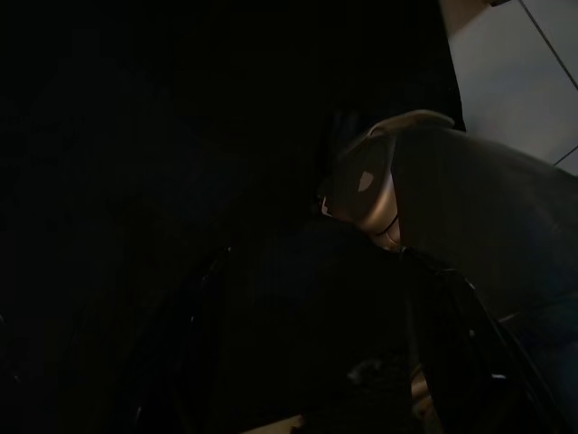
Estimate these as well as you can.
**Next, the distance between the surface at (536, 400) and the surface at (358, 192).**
About 215 millimetres.

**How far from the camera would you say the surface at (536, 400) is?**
About 60 millimetres.

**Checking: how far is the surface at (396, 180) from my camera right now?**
About 225 millimetres.

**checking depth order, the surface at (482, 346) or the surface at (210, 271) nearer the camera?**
The surface at (482, 346).

